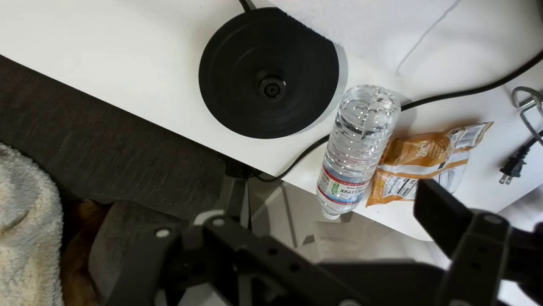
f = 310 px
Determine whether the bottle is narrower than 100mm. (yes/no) yes
